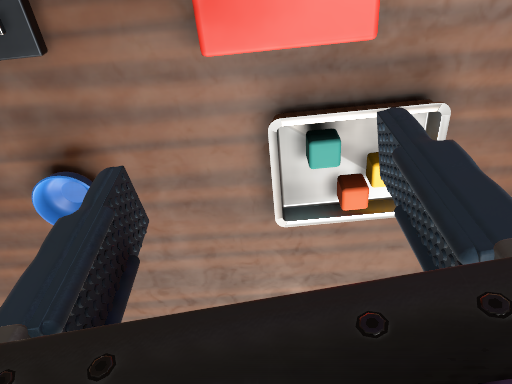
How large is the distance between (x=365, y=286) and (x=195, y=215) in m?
0.530

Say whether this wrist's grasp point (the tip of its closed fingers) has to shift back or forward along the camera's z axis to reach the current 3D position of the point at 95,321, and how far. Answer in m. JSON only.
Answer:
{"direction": "back", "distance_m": 0.044}

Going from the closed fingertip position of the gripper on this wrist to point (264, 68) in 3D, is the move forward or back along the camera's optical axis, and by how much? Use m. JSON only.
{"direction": "forward", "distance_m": 0.310}

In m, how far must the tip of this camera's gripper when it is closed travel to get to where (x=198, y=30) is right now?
0.284

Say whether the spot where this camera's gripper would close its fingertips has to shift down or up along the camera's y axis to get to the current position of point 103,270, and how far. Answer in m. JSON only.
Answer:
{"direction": "down", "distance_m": 0.032}

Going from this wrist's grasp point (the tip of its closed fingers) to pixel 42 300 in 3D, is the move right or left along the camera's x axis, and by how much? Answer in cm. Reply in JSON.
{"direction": "left", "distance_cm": 5.1}

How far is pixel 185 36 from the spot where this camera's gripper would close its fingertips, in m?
0.340

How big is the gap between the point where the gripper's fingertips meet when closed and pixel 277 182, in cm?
36.1

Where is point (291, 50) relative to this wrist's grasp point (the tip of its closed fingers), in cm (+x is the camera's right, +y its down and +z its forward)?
(4.1, -15.3, 29.9)

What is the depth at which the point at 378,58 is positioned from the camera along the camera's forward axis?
46.1 cm

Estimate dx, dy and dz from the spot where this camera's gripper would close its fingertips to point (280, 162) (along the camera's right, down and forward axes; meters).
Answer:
(0.034, -0.031, 0.378)

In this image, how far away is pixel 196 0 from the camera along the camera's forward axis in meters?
0.371

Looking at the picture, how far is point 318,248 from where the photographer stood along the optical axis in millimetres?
629

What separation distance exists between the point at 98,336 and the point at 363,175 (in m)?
0.513

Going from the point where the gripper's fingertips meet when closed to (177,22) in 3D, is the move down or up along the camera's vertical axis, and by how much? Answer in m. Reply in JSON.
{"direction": "up", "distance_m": 0.177}

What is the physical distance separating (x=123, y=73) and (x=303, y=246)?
36.1cm

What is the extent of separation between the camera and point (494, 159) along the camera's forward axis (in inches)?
21.42

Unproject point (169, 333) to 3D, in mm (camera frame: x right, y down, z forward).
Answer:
(-14, 24, 66)

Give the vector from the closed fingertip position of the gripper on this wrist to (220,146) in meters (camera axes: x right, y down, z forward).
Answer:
(-0.046, -0.051, 0.367)

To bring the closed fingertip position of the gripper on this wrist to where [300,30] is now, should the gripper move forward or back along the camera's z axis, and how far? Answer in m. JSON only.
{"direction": "forward", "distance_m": 0.236}
